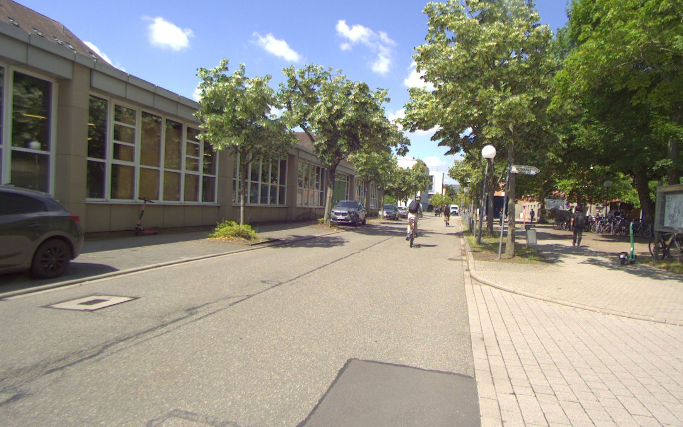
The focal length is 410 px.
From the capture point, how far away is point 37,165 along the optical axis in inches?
458

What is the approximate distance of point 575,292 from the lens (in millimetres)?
6853

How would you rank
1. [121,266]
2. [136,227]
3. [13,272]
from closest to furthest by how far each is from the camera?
[13,272], [121,266], [136,227]

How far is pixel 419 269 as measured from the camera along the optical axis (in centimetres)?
895

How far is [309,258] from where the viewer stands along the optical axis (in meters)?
9.61

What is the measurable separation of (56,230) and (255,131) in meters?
6.42

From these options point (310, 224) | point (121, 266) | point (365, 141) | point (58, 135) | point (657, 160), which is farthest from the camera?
point (365, 141)

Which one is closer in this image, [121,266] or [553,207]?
[121,266]

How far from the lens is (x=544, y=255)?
1143 centimetres

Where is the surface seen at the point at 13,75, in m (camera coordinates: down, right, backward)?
(-3.75, -9.25, -11.75)

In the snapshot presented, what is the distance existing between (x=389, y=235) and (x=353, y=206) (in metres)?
9.44

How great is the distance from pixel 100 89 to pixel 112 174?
256 cm

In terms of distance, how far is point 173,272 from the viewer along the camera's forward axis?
7.32 m

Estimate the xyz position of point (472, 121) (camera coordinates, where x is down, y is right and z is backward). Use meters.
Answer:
(-4.67, 6.94, -21.36)

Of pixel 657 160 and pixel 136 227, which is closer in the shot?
pixel 136 227

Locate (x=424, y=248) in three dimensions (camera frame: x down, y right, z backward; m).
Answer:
(1.10, 2.72, -13.31)

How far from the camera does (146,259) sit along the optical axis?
8429mm

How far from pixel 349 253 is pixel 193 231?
20.2 feet

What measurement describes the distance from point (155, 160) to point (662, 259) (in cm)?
1589

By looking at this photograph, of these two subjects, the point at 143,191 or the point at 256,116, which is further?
the point at 143,191

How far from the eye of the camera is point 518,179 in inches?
1704

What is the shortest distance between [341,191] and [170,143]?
79.4 feet

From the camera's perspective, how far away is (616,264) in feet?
33.6
